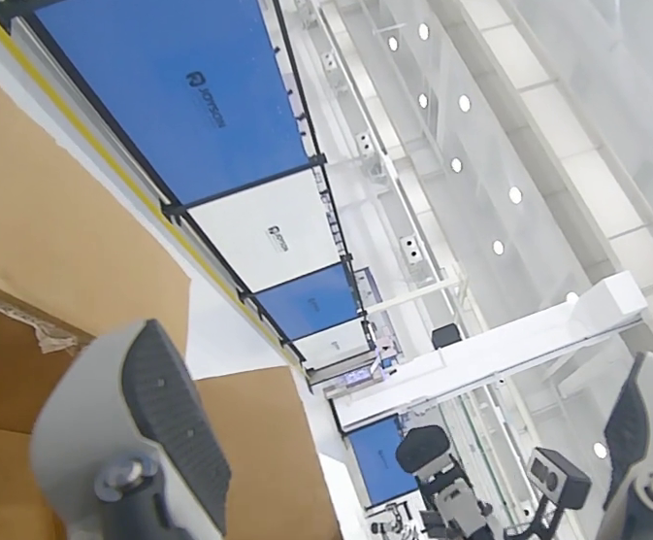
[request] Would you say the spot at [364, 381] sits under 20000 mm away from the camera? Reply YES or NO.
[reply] YES
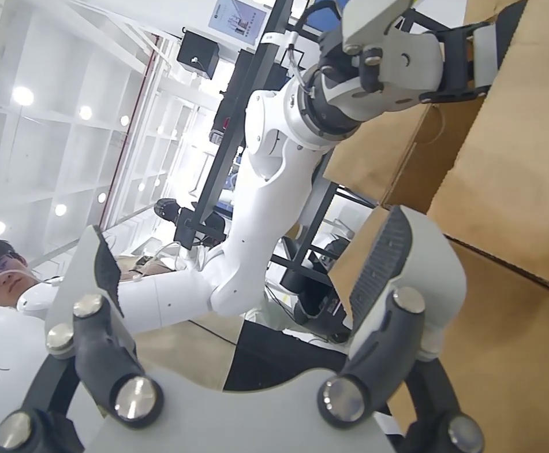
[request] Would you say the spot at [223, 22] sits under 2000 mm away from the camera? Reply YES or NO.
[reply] NO
